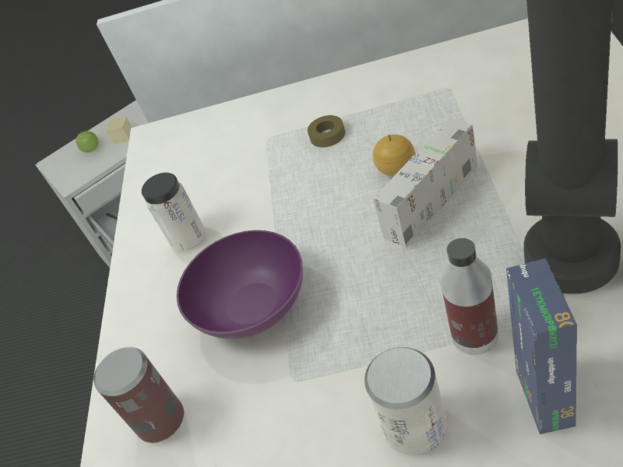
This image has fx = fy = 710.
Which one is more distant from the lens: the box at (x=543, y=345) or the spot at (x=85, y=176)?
the spot at (x=85, y=176)

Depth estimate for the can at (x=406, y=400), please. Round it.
about 72 centimetres

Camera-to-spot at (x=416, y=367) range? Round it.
about 74 centimetres

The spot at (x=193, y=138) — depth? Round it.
about 132 centimetres

